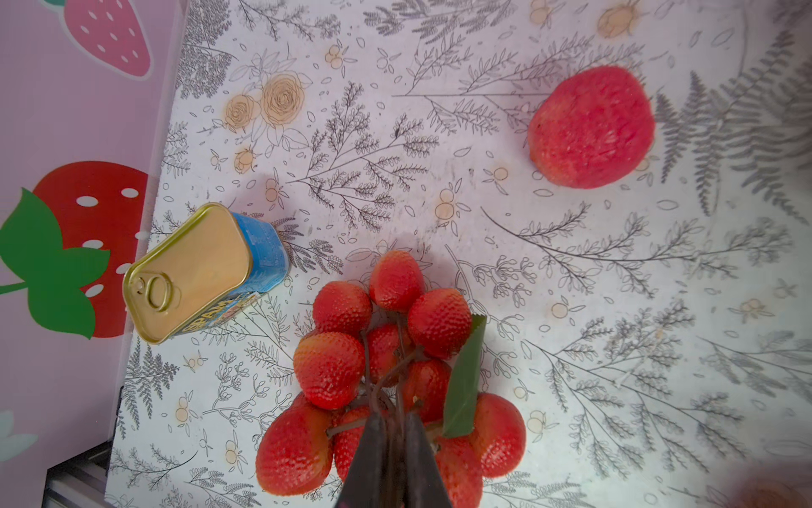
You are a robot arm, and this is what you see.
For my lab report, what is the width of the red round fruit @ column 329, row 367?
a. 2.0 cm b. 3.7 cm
b. 3.7 cm
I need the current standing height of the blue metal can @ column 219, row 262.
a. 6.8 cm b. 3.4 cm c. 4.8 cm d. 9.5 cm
c. 4.8 cm
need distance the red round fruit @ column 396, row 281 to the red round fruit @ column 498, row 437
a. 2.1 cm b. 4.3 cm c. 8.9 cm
c. 8.9 cm
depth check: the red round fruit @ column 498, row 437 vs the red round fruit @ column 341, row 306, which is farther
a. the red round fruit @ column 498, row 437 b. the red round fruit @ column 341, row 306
b. the red round fruit @ column 341, row 306
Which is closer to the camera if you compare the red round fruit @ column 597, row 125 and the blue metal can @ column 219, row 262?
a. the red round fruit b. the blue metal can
a. the red round fruit
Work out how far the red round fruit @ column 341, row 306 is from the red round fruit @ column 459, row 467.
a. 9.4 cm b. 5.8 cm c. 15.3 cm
a. 9.4 cm
